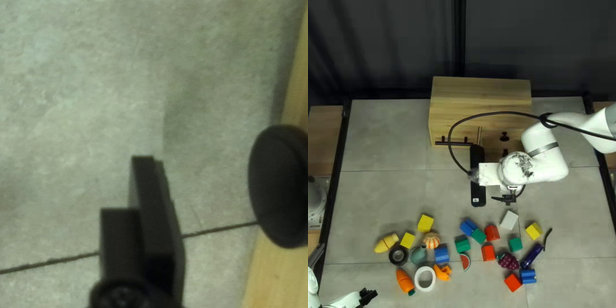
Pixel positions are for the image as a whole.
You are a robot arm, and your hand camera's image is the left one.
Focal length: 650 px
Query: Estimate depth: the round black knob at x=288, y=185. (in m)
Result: approximately 0.169 meters
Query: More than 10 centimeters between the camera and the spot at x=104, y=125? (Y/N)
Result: Y
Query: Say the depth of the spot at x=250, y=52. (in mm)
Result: approximately 194 millimeters
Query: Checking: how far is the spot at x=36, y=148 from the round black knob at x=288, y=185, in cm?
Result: approximately 6.9 centimeters
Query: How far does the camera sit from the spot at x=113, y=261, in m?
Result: approximately 0.121 meters
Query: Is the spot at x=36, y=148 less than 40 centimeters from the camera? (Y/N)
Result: Y
